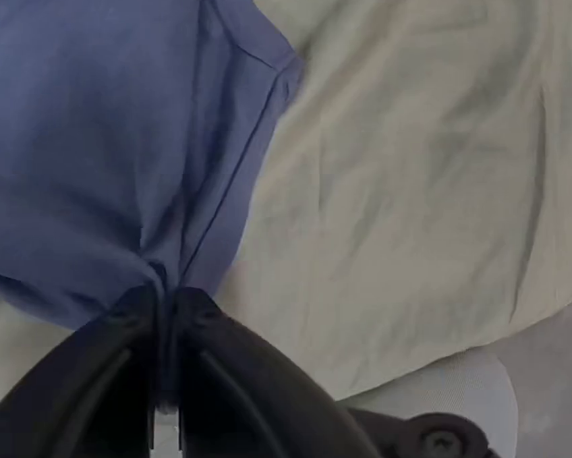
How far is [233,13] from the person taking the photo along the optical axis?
0.162m

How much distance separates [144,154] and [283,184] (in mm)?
56

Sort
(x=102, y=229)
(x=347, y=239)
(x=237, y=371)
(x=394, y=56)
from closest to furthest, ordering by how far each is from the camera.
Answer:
(x=237, y=371) < (x=102, y=229) < (x=347, y=239) < (x=394, y=56)

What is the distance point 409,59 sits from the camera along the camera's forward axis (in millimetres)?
175

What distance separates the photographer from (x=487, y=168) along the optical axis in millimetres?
171

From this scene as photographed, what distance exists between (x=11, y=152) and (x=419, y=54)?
19.8 centimetres

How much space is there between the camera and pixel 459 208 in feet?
0.538

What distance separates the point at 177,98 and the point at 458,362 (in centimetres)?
16.4

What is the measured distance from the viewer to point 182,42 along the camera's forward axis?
5.92 inches

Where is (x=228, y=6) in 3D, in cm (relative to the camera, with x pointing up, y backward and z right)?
(10.6, -16.3, -2.3)

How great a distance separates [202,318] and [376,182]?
97 millimetres

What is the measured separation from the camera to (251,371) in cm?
7.6

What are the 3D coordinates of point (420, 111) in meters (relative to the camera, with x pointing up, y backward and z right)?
(0.050, -0.170, 0.065)

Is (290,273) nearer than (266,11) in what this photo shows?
Yes

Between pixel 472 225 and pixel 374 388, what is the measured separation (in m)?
0.077

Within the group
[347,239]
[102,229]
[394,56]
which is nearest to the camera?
[102,229]

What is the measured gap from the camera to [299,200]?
15.1 cm

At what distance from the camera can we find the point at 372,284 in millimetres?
152

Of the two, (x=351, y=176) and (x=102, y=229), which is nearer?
(x=102, y=229)

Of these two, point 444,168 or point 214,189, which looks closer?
point 214,189

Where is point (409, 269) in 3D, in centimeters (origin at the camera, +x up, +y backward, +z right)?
(-1.8, -15.5, 5.0)

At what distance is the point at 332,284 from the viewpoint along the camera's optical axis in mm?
149

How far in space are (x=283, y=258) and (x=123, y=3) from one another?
0.136 meters
